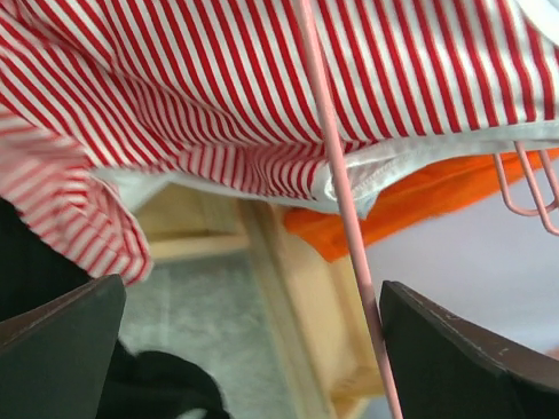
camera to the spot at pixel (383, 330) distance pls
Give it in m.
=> 0.142 m from the camera.
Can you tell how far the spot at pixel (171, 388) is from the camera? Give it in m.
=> It's 0.380 m away.
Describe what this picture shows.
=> A gripper's dark jaws reach in near a thin pink rod, with red and white striped fabric above and an orange item, a wooden frame and a grey floor behind.
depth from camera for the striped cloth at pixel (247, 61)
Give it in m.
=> Estimated at 0.267 m.
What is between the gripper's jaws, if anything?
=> A thin pink rod
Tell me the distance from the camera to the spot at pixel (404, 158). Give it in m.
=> Approximately 0.299 m.
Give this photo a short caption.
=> Gripper near striped fabric and a pink rod
